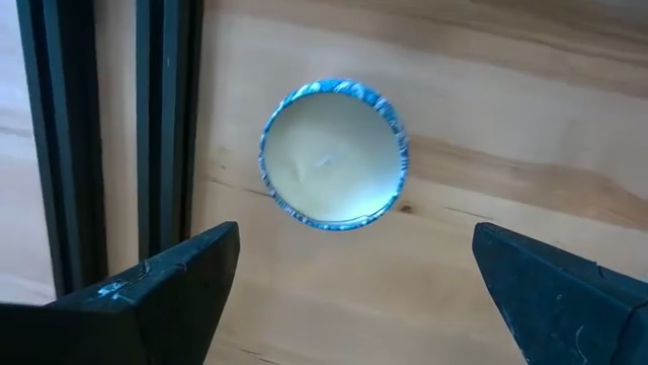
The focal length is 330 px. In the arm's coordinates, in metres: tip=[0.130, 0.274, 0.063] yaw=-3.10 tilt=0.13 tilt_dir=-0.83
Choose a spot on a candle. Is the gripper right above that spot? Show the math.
Candle: pixel (332, 153)
Going straight down, the gripper lands at: (356, 215)
Offset right in the image ≈ -0.010 m
Offset up in the image ≈ 0.025 m
Image right, in the arm's axes = (cos(yaw), sin(yaw)) = (cos(-3.10), sin(-3.10)) = (-0.999, -0.042)
Image up, in the arm's axes = (-sin(yaw), cos(yaw)) = (0.042, -0.999)
Move = offset right · image right + offset up · image up = -0.010 · (-0.999, -0.042) + 0.025 · (0.042, -0.999) = (0.011, -0.025) m
New position = tip + move = (0.130, 0.274) + (0.011, -0.025) = (0.141, 0.249) m
Distance to move = √(0.011² + (-0.025)²) = 0.027 m
Lined up (within 0.02 m)? 0.027 ≥ 0.02, so no
